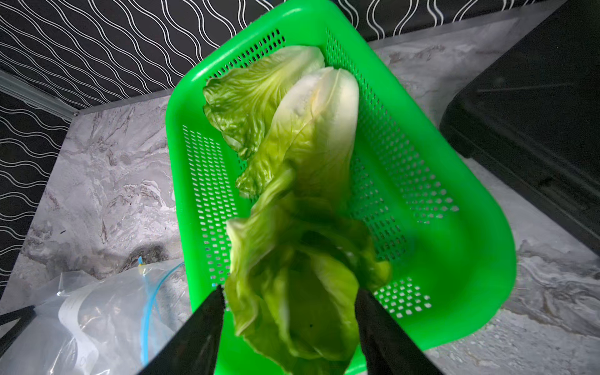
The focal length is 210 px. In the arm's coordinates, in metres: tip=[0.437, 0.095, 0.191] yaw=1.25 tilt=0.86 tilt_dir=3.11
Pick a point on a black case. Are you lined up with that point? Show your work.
Black case: at (536, 114)
Where the gripper would land, going straight down: (338, 281)
Gap right in the picture ~ 0.189 m
Gap up in the picture ~ 0.135 m
Picture right, in the arm's axes = (cos(yaw), sin(yaw)) = (cos(1.25), sin(1.25)) = (0.315, 0.949)
Picture up, in the arm's axes = (-sin(yaw), cos(yaw)) = (-0.949, 0.315)
Move = gap right * picture right + gap up * picture up = 0.189 * (0.315, 0.949) + 0.135 * (-0.949, 0.315) = (-0.069, 0.222) m
Target = tip + move = (0.437, 0.095) + (-0.069, 0.222) = (0.368, 0.317) m
Distance to move = sqrt((-0.069)**2 + 0.222**2) = 0.232 m
Lined up (within 0.02 m)? 0.232 >= 0.02, so no
